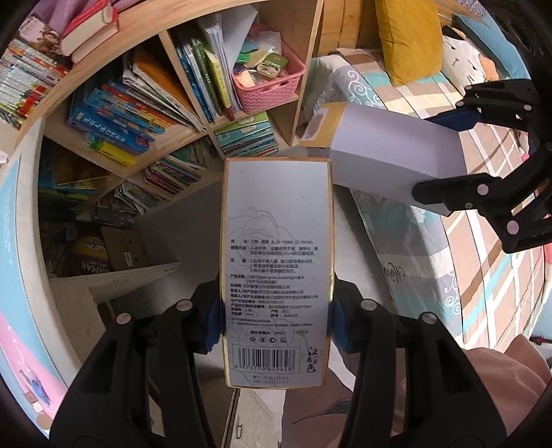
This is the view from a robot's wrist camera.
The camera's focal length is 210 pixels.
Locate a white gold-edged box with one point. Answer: (x=278, y=248)
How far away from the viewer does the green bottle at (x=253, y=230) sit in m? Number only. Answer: no green bottle in this image
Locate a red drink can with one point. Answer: no red drink can visible
